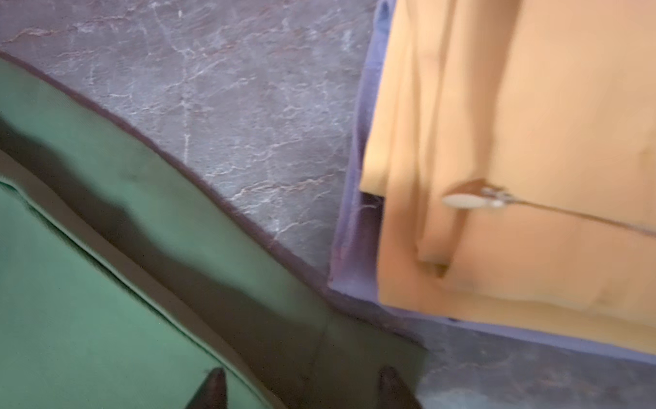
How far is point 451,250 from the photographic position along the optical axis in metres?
0.093

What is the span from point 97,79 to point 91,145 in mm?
38

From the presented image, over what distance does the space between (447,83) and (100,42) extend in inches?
7.31

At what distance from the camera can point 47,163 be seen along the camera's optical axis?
0.151 meters

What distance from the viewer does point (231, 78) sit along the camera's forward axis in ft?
0.532

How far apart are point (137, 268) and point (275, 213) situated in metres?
0.061

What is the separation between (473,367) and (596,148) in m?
0.088

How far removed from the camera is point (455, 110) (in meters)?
0.097

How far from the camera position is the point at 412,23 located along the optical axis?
113 mm

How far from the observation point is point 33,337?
0.375ft

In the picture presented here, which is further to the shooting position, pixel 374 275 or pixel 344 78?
pixel 344 78

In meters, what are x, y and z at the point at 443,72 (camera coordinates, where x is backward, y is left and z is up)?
(-0.103, -0.034, 0.037)

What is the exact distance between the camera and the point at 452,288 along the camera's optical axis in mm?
95

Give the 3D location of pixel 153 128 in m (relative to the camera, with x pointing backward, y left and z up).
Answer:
(-0.160, 0.091, 0.037)

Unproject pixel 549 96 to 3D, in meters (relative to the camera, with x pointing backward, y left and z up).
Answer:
(-0.080, -0.050, 0.023)

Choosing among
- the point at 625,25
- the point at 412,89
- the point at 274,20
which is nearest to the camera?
the point at 625,25

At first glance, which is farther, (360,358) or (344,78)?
(344,78)

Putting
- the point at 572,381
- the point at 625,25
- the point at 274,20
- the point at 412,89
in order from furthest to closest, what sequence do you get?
1. the point at 274,20
2. the point at 572,381
3. the point at 412,89
4. the point at 625,25

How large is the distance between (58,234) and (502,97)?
6.21 inches

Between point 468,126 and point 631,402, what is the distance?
116mm

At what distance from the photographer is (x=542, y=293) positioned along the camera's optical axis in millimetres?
88

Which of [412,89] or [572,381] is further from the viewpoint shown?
[572,381]

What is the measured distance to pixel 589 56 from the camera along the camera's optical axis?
0.080 meters
